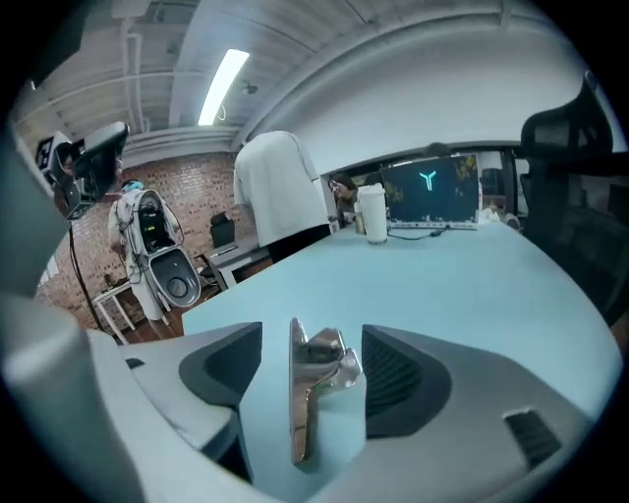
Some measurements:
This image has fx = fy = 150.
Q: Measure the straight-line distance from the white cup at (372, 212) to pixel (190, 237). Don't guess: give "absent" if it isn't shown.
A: 16.9 ft.
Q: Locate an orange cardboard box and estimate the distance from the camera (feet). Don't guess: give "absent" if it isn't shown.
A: absent
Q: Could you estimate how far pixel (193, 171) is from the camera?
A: 11.7 ft.
